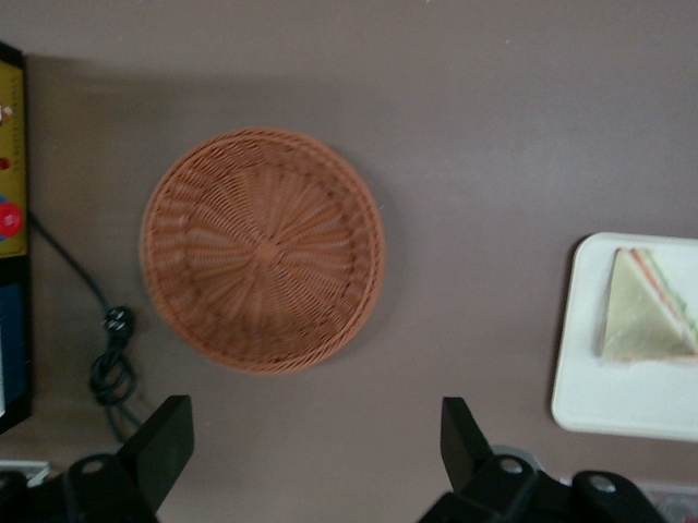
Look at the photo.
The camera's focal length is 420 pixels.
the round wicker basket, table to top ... 2.3 inches
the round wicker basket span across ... 11.5 inches
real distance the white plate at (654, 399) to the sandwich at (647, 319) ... 4.3 inches
